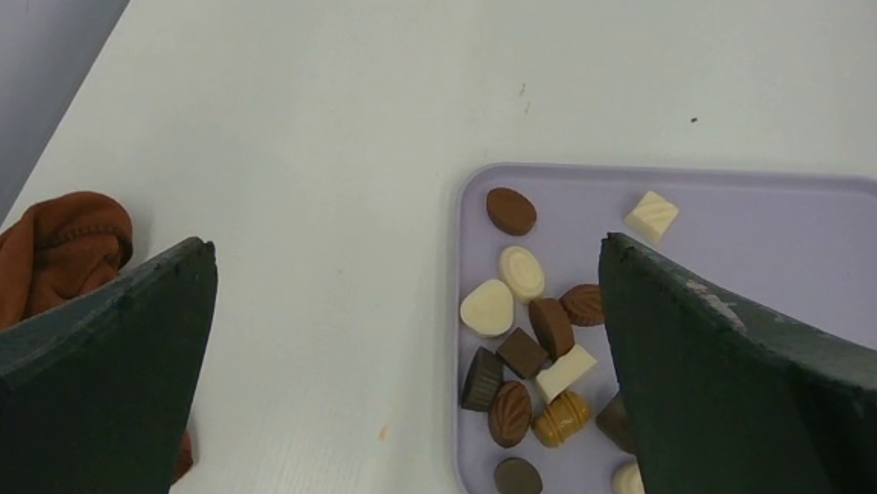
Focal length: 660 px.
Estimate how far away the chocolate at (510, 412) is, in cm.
34.0
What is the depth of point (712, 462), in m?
0.092
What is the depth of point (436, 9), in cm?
53.3
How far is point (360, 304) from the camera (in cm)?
40.9
